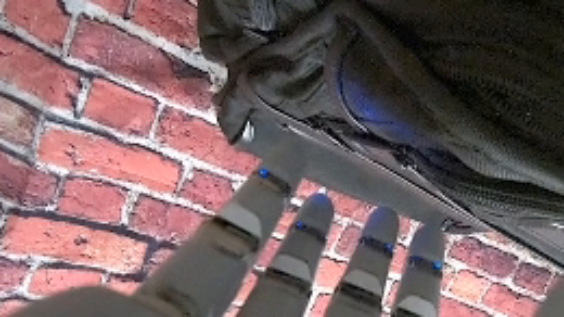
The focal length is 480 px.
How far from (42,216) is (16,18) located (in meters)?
0.246

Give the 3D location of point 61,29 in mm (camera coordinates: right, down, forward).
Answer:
(-272, -146, 752)

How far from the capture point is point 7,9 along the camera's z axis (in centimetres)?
76.7

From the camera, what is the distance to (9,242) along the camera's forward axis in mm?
801

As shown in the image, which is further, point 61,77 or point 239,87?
point 61,77

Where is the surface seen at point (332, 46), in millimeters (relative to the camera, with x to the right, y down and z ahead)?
(24, -43, 218)

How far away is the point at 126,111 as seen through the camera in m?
0.791

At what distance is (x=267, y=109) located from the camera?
1.179 feet

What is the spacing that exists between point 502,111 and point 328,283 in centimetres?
82.0

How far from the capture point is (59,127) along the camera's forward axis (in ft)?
2.538

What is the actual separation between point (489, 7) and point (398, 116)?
0.052 m

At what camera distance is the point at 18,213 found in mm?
792

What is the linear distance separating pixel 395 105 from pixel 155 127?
66.5 cm

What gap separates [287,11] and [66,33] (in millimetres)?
554

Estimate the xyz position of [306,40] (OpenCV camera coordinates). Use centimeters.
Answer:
(1.5, -5.4, 26.2)

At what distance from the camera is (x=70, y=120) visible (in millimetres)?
774

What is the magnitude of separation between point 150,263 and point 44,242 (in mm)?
148

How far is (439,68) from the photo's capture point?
0.150m

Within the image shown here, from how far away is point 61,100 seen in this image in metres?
0.767
